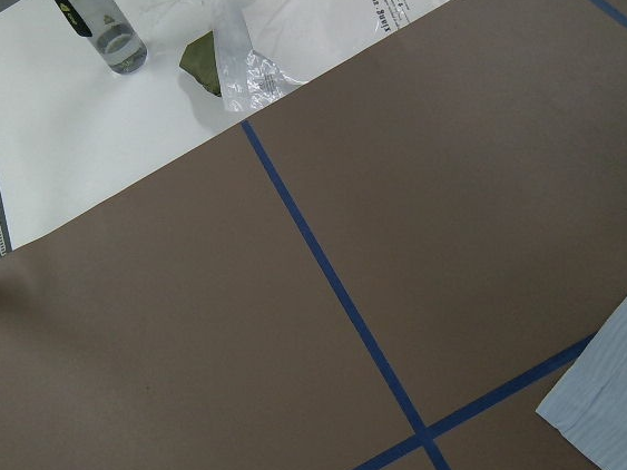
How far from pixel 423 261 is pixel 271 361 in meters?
0.171

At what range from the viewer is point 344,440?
43.7 centimetres

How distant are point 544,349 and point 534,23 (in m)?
0.363

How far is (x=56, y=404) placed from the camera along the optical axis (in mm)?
513

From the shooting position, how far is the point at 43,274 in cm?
58.8

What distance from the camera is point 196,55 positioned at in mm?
788

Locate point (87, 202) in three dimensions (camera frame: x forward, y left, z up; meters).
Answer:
(0.755, 0.332, 0.048)

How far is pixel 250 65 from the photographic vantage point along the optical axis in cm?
73.9

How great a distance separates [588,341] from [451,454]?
146 mm

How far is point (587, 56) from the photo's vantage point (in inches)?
21.52

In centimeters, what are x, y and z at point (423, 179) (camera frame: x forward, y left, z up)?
(52.8, -11.1, 5.6)

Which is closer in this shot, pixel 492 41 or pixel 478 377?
pixel 478 377

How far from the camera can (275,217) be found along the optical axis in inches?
21.63

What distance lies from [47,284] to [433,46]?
518mm

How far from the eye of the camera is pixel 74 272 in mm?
579

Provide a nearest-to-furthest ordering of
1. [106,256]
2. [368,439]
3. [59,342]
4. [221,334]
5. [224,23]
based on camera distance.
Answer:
1. [368,439]
2. [221,334]
3. [59,342]
4. [106,256]
5. [224,23]

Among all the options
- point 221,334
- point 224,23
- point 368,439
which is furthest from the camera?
point 224,23

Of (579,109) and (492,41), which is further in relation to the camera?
(492,41)

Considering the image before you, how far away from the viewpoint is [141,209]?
0.596 meters

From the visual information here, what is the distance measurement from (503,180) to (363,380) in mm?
234

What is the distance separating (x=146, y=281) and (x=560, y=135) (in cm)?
44.7

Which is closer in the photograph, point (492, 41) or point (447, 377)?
point (447, 377)

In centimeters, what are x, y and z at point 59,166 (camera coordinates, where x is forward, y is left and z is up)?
(80.2, 39.7, 10.7)
